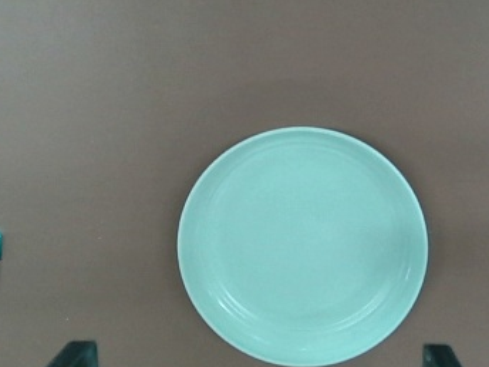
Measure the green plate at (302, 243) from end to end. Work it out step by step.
True span ≈ 20.1 cm
Endpoints: (192, 302), (413, 192)
Span in the image = sqrt((413 - 192)^2 + (302 - 192)^2) = 247 px
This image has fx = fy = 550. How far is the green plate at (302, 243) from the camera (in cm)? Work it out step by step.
Depth = focal length * true span / span in the image = 550 * 20.1 / 247 = 44.8 cm
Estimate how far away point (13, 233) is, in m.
0.476
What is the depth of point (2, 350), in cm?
49.4
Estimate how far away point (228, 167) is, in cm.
44.2
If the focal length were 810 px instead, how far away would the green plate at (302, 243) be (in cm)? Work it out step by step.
Depth = focal length * true span / span in the image = 810 * 20.1 / 247 = 65.9 cm
